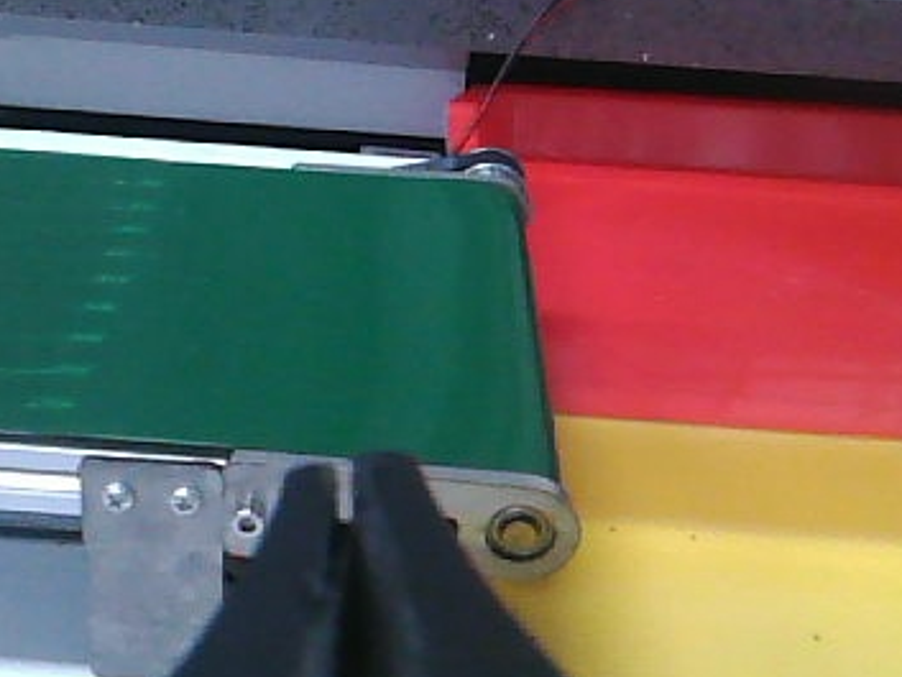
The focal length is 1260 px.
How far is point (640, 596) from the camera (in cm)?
34.8
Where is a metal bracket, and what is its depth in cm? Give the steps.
Location: (152, 519)
Endpoints: (90, 569), (221, 569)
Apparent span = 221 − 90 = 131 px
True span ≈ 3.1 cm
Distance = focal length × true span ÷ apparent span = 1260 × 3.1 ÷ 131 = 29.8 cm
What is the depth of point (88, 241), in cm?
37.2
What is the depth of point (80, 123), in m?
0.61
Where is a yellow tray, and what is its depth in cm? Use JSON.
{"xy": [890, 647], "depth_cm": 33.5}
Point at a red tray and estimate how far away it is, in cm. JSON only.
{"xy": [811, 269], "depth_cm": 51.1}
